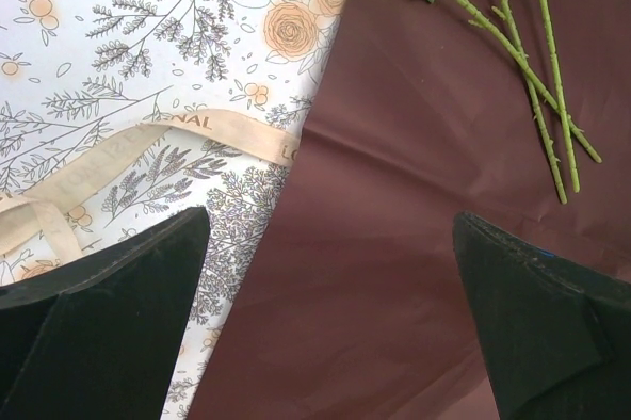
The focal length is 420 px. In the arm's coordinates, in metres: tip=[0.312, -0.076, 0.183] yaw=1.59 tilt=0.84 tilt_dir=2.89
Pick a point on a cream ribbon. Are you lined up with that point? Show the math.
Cream ribbon: at (36, 211)
Where the gripper would land if lowered vertically: (266, 176)
Offset right in the image ≈ -0.145 m
Offset up in the image ≈ -0.018 m
Image right, in the arm's axes = (cos(yaw), sin(yaw)) = (cos(1.59), sin(1.59)) = (-0.019, 1.000)
Image up, in the arm's axes = (-sin(yaw), cos(yaw)) = (-1.000, -0.019)
Move = offset right × image right + offset up × image up = -0.145 × (-0.019, 1.000) + (-0.018) × (-1.000, -0.019) = (0.021, -0.145) m
Goal = tip + move = (0.312, -0.076) + (0.021, -0.145) = (0.333, -0.221) m
Distance to move = √(0.021² + (-0.145)²) = 0.147 m
Lined up (within 0.02 m)? 0.147 ≥ 0.02, so no
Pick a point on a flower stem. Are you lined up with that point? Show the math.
Flower stem: at (565, 116)
Where the gripper would land if lowered vertically: (266, 176)
Offset right in the image ≈ 0.254 m
Offset up in the image ≈ 0.047 m
Image right, in the arm's axes = (cos(yaw), sin(yaw)) = (cos(1.59), sin(1.59)) = (-0.019, 1.000)
Image up, in the arm's axes = (-sin(yaw), cos(yaw)) = (-1.000, -0.019)
Move = offset right × image right + offset up × image up = 0.254 × (-0.019, 1.000) + 0.047 × (-1.000, -0.019) = (-0.052, 0.253) m
Goal = tip + move = (0.312, -0.076) + (-0.052, 0.253) = (0.260, 0.177) m
Distance to move = √((-0.052)² + 0.253²) = 0.258 m
Lined up (within 0.02 m)? 0.258 ≥ 0.02, so no
